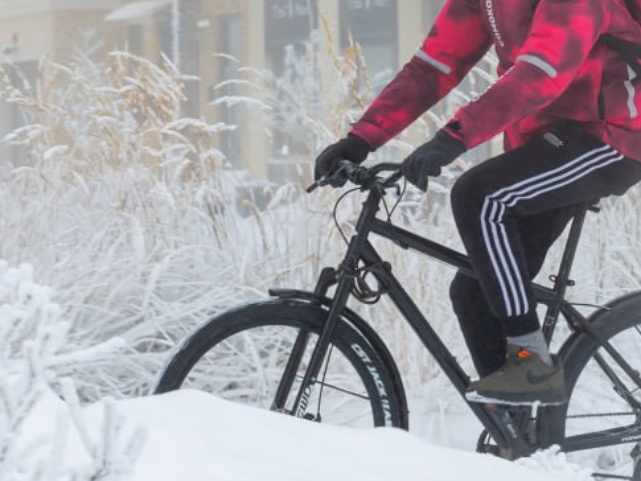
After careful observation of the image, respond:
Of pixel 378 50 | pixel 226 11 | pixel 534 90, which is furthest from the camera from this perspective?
pixel 226 11

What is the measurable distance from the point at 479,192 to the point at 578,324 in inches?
23.3

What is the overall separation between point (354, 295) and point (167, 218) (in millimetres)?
2093

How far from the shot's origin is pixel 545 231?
524 cm

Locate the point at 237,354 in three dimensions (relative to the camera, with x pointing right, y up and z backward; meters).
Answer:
(-0.24, -0.33, -5.86)

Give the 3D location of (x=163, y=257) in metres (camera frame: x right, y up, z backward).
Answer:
(-0.55, -0.06, -6.93)

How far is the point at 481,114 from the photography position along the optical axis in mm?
4723

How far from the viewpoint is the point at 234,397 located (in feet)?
19.8

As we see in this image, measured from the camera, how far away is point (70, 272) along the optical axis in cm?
659

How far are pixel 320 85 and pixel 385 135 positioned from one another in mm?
2985

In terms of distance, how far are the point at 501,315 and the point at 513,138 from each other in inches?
18.2

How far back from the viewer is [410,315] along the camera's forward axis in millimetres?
5241

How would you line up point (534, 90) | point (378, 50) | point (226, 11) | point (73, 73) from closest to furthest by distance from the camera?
point (534, 90) → point (73, 73) → point (378, 50) → point (226, 11)

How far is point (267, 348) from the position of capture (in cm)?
573

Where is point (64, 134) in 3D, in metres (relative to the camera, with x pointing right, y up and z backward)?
(-1.05, 0.43, -8.11)

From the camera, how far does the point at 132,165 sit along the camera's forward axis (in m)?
7.36

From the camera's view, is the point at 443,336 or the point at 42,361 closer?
the point at 42,361

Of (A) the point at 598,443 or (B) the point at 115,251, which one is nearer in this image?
(A) the point at 598,443

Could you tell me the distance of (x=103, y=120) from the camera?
7.50 meters

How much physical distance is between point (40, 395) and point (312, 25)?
30472 mm

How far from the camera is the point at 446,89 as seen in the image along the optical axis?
5.42 m

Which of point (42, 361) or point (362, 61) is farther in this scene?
point (362, 61)

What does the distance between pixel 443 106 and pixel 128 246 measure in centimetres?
410
